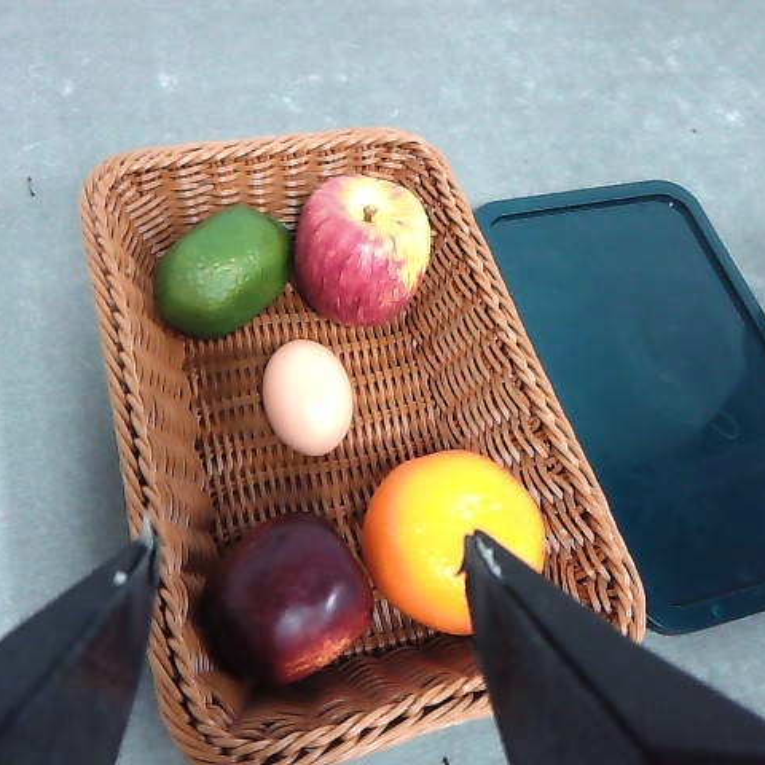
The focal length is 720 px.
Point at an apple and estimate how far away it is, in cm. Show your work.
Location: (364, 227)
Edge pixels: (362, 176), (362, 324)
Size in pixels = 324 - 176 = 148 px
Actual size ≈ 7.6 cm
Distance from the camera = focal length * actual size / size in pixels = 720 * 7.6 / 148 = 37.0 cm
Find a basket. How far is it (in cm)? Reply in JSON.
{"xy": [448, 375], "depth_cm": 38.6}
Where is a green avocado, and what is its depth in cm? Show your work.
Location: (225, 270)
Edge pixels: (168, 321), (278, 224)
Size in pixels = sqrt((278 - 168)^2 + (321 - 224)^2) = 147 px
Actual size ≈ 7.5 cm
Distance from the camera = focal length * actual size / size in pixels = 720 * 7.5 / 147 = 36.7 cm
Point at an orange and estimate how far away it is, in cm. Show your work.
Location: (445, 494)
Edge pixels: (385, 595), (512, 477)
Size in pixels = sqrt((512 - 385)^2 + (595 - 477)^2) = 173 px
Actual size ≈ 7.4 cm
Distance from the camera = focal length * actual size / size in pixels = 720 * 7.4 / 173 = 30.8 cm
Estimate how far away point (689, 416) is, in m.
0.415
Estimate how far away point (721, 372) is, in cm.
43.1
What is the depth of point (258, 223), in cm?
36.8
